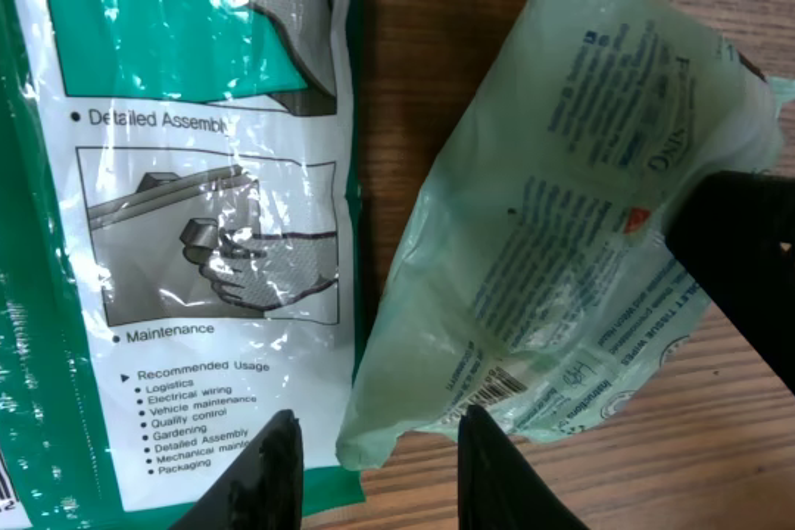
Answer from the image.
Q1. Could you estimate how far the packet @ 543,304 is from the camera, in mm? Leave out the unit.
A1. 97

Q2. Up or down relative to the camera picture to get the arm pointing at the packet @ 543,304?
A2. up

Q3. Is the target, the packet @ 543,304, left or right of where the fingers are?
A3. right

